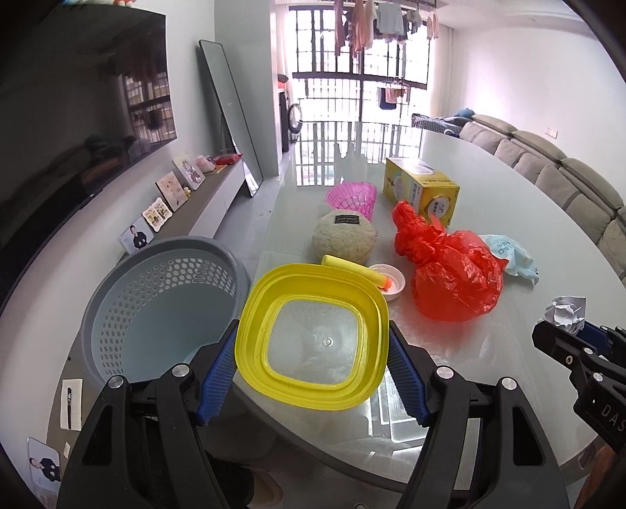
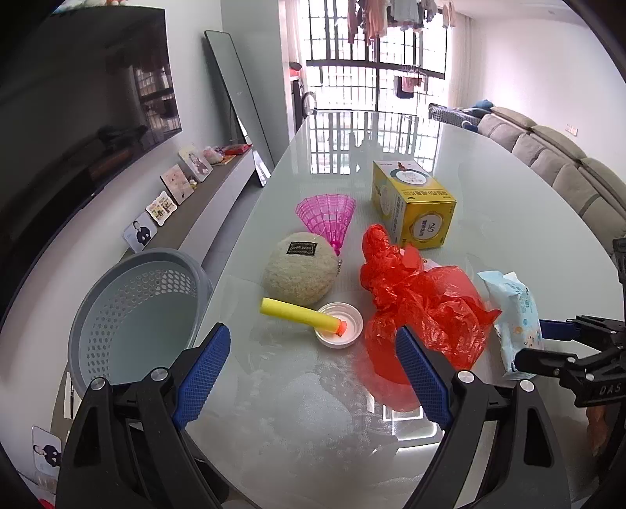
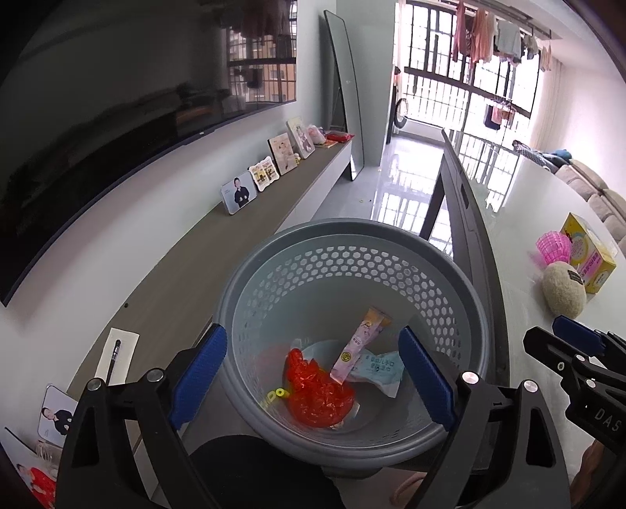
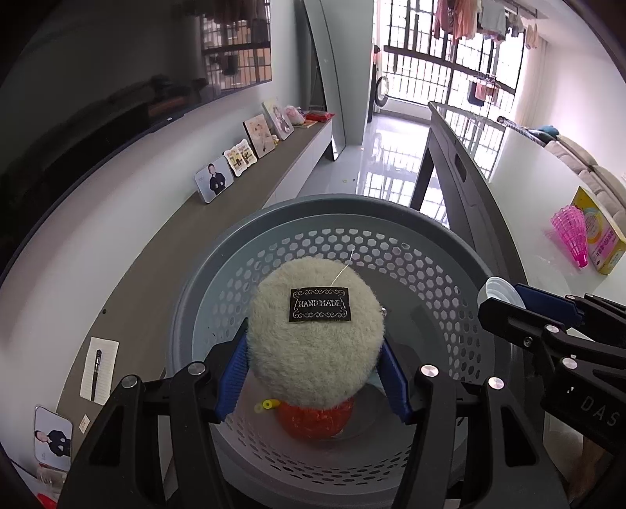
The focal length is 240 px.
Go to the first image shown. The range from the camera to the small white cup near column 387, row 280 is 219 millimetres.
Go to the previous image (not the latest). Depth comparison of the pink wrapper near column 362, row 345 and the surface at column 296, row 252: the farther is the pink wrapper near column 362, row 345.
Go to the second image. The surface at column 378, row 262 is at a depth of 186 millimetres.
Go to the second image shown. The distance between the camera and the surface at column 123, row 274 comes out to 312 millimetres.
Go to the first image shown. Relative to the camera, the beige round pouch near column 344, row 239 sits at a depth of 223 millimetres.
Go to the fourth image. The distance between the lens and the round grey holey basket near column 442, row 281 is 218 millimetres.
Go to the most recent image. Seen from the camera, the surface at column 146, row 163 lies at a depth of 559 millimetres.
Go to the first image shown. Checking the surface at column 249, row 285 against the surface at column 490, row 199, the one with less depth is the surface at column 249, row 285.
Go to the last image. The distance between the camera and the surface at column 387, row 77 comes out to 2697 millimetres.
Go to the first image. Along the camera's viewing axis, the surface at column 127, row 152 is 707 millimetres out.
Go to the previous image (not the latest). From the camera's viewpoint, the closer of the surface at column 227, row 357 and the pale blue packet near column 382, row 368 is the surface at column 227, row 357.
